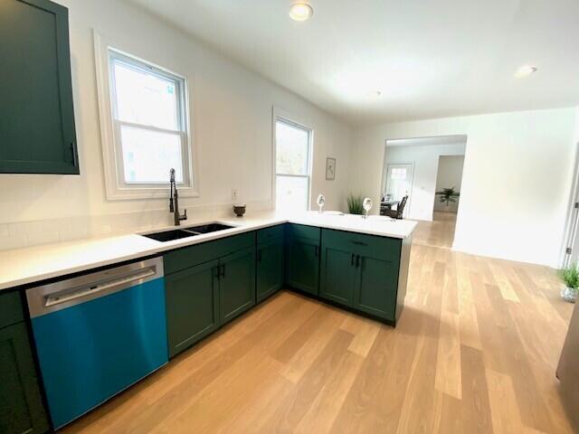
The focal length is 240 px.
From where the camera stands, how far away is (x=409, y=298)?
106 inches

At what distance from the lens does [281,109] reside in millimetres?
3328

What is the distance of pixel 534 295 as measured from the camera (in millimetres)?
2844

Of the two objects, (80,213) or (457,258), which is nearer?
(80,213)

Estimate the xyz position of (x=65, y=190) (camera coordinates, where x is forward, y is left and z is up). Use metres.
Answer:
(1.57, 1.47, 0.17)

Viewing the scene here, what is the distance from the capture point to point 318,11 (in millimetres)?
1776

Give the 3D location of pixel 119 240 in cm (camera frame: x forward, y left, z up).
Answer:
(160, 113, -16)

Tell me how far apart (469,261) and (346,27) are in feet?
13.0

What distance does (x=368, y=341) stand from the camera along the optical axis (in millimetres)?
1969

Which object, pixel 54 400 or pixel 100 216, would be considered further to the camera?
pixel 100 216

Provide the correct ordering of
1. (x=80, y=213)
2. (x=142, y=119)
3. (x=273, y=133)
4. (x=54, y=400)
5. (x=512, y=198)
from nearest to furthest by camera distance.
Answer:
(x=54, y=400), (x=80, y=213), (x=142, y=119), (x=273, y=133), (x=512, y=198)

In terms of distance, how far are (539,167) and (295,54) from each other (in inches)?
168

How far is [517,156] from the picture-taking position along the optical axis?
13.0 ft

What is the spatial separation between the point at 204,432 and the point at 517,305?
3.22 metres

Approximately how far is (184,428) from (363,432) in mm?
944

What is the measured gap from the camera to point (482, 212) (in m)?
4.32

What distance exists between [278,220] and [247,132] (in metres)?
1.16

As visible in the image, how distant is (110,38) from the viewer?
66.5 inches

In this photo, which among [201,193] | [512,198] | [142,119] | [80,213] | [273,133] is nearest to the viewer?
[80,213]

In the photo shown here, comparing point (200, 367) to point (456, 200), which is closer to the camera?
point (200, 367)

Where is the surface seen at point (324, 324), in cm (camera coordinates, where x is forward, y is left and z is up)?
(218, -32, -98)

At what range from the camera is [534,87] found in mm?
2945

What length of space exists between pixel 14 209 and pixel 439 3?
300 cm
